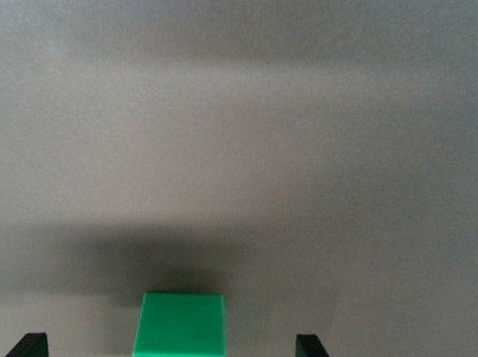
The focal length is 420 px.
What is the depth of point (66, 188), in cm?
15.8
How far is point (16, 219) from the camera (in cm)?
16.5
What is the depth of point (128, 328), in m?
0.189
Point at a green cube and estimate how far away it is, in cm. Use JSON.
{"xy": [180, 338], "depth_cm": 15.4}
